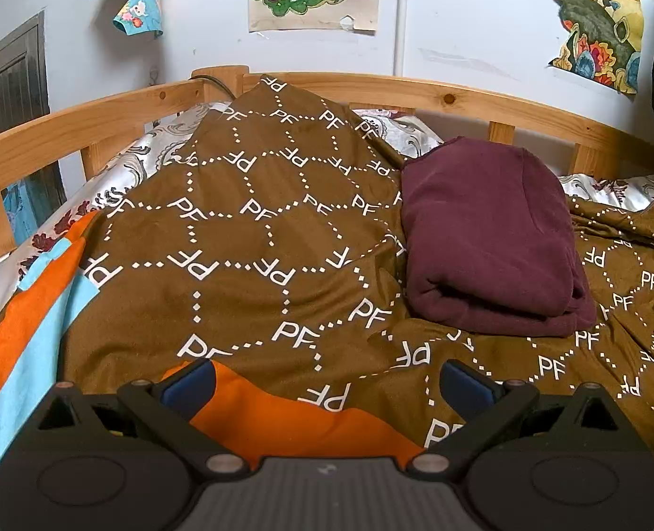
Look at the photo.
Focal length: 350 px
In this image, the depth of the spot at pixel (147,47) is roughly 70.3 centimeters.
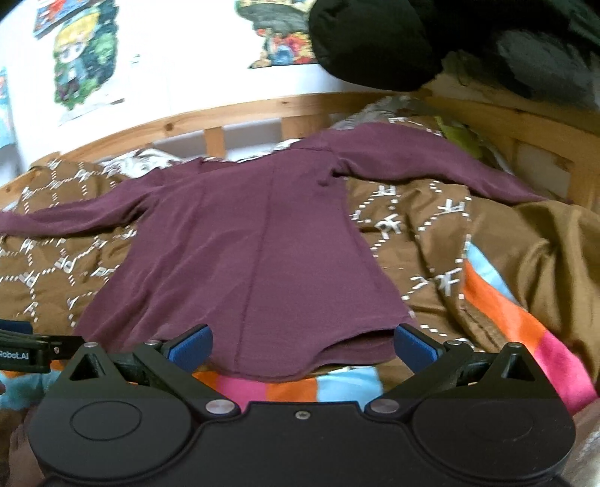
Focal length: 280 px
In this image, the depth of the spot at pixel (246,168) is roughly 45.2 centimeters.
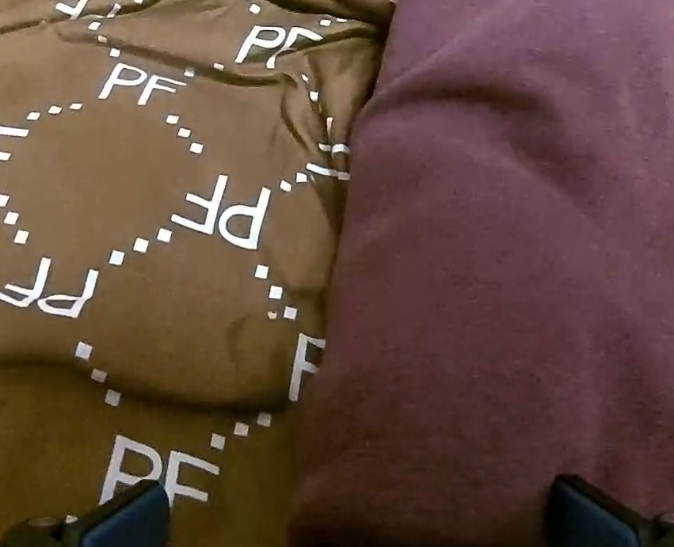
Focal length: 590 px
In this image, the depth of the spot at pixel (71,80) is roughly 22.5 centimeters.
